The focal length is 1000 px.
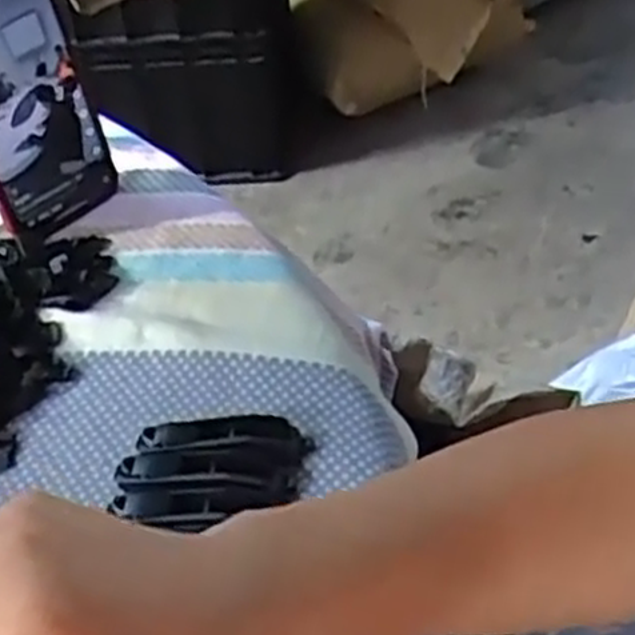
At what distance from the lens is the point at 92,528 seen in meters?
0.25

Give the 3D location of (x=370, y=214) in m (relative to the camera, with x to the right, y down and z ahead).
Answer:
(0.099, -0.195, 1.891)

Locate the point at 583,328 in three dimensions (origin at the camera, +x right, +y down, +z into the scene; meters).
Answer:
(0.441, 0.019, 1.665)

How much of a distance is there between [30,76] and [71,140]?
0.04m

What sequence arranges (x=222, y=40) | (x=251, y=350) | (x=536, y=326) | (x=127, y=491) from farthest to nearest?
(x=222, y=40) → (x=536, y=326) → (x=251, y=350) → (x=127, y=491)

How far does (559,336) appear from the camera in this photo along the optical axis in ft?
5.38

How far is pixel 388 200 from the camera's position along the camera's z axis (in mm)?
1927

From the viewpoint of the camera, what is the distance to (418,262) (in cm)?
178.0

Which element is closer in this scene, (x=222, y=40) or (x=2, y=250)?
(x=2, y=250)

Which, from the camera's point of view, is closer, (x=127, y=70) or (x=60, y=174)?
(x=60, y=174)

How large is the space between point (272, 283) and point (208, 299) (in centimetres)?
3.5

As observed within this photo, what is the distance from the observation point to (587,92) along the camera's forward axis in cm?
226.9

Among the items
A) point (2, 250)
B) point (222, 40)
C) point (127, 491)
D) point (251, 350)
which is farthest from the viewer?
point (222, 40)

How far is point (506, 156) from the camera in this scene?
79.56 inches

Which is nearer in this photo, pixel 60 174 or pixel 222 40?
pixel 60 174

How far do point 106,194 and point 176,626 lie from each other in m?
0.41

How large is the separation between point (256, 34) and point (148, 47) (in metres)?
0.21

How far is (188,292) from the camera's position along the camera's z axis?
53.0 cm

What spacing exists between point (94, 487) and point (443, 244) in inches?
57.93

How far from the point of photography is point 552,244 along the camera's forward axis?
6.047ft

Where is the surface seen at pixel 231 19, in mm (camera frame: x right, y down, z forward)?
(-163, -562, 1895)

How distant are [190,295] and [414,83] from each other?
1780 mm

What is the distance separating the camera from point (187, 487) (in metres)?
0.41
